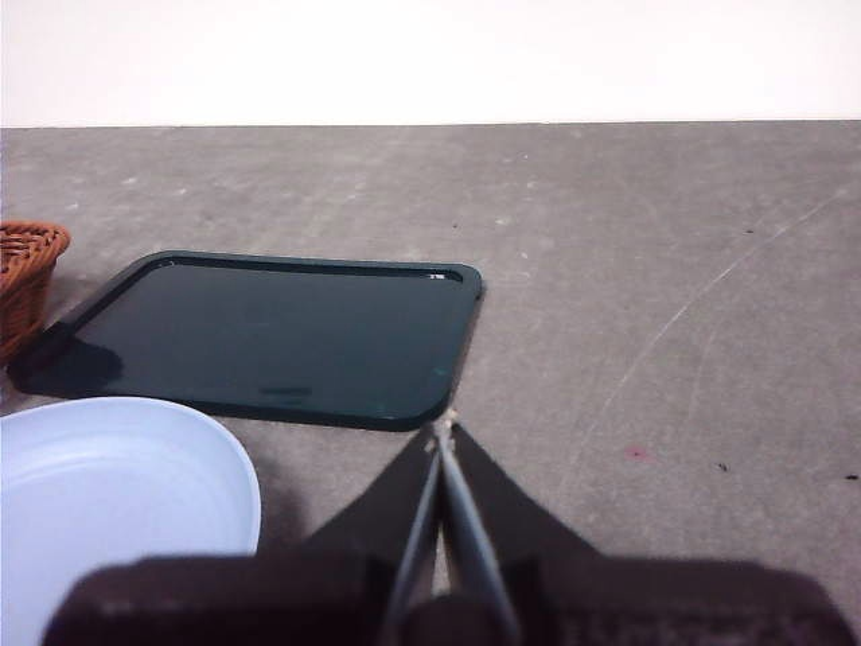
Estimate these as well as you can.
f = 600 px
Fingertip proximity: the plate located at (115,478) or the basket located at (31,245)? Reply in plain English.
The plate, it's closer.
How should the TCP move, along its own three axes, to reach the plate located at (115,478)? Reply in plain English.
The gripper should go 0.158 m to the left, 0.105 m down and 0.143 m forward.
